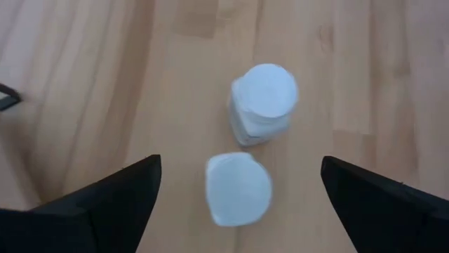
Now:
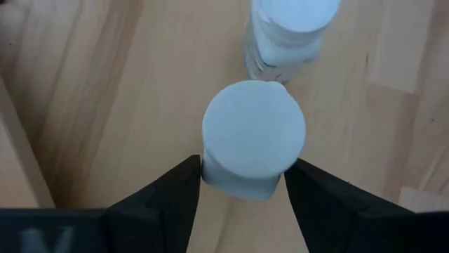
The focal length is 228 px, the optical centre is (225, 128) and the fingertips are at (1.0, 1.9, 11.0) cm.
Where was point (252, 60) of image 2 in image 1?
[238, 129]
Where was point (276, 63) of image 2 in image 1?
[258, 135]
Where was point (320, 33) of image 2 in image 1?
[286, 115]
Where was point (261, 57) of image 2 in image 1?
[246, 131]
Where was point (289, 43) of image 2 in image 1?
[265, 122]
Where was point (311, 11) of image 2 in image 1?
[277, 101]
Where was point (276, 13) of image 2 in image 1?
[253, 104]
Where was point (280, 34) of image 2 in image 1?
[258, 118]
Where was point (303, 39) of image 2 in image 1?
[275, 120]
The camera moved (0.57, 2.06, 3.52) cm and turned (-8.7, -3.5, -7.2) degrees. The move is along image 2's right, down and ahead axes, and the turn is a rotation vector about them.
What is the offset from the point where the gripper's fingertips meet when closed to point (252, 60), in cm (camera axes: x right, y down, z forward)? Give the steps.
Match in image 1: (238, 129)
Lens distortion: small
Without the rotation = (238, 129) rotated by (8.7, 3.5, 7.2) degrees = (254, 97)
Shift in y = 97 - 60 = 37 px
Pixels from centre = 97 - 128 = -31 px
Depth = (focal length * move down - pixels from centre * move ahead) / shift = (228 * 2.06 - (-31) * 3.52) / 37 = (469.68 - (-109.12)) / 37 = 578.8 / 37 = 15.6 cm
Right of the camera = (x - centre x) * depth / focal length = (252 - 225) * 15.6 / 228 = 1.8 cm
Down from the camera = (y - centre y) * depth / focal length = (60 - 128) * 15.6 / 228 = -4.7 cm
From the fingertips = (right, down, depth) - fingertips = (1.8, -4.7, 15.6) - (1.0, 1.9, 11.0) = (0.8, -6.6, 4.6) cm
Between the fingers? no
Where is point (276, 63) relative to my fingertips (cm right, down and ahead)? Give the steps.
Match in image 1: (258, 135)
Lens distortion: small
Without the rotation = (258, 135) rotated by (8.7, 3.5, 7.2) degrees = (274, 105)
Shift in y = 105 - 63 = 42 px
Pixels from centre = 105 - 128 = -23 px
Depth = (focal length * move down - pixels from centre * move ahead) / shift = (228 * 2.06 - (-23) * 3.52) / 42 = (469.68 - (-80.96)) / 42 = 550.64 / 42 = 13.1 cm
Right of the camera = (x - centre x) * depth / focal length = (276 - 225) * 13.1 / 228 = 2.9 cm
Down from the camera = (y - centre y) * depth / focal length = (63 - 128) * 13.1 / 228 = -3.7 cm
From the fingertips = (right, down, depth) - fingertips = (2.9, -3.7, 13.1) - (1.0, 1.9, 11.0) = (1.9, -5.6, 2.1) cm
Between the fingers? no
